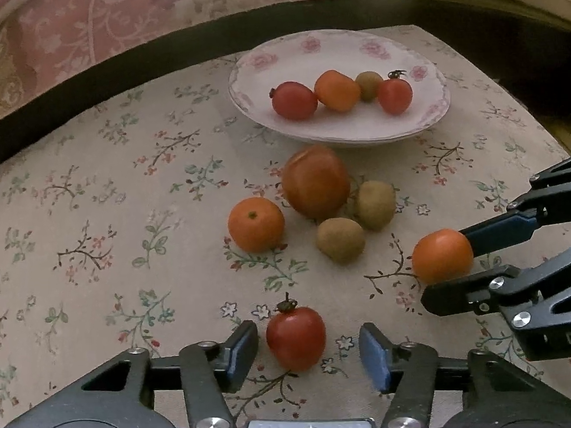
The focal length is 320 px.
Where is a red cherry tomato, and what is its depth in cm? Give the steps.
Position in the image: (295, 334)
Edges: (279, 362), (313, 309)
Size in pixels = √((313 - 279)² + (362 - 309)²) = 63 px
Real size ≈ 3.0 cm
Distance = focal length · real size / size in pixels = 320 · 3.0 / 63 = 15.2 cm
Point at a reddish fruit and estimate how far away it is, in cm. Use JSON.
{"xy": [394, 96], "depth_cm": 22.9}
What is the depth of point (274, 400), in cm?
15.2
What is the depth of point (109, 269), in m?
0.185
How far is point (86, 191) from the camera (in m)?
0.219
